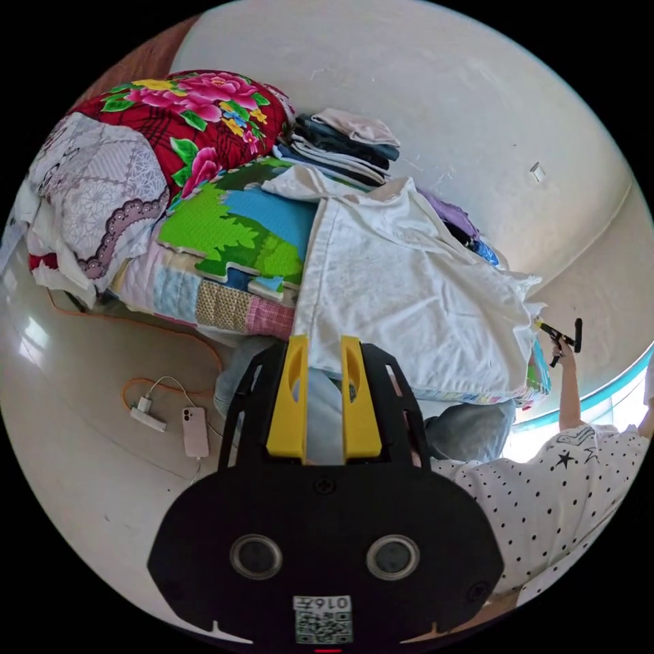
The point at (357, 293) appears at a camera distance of 33.5 cm.
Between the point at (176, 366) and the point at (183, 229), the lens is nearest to the point at (183, 229).
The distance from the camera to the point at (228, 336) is 34.3 cm.
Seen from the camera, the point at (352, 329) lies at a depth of 30.6 cm.
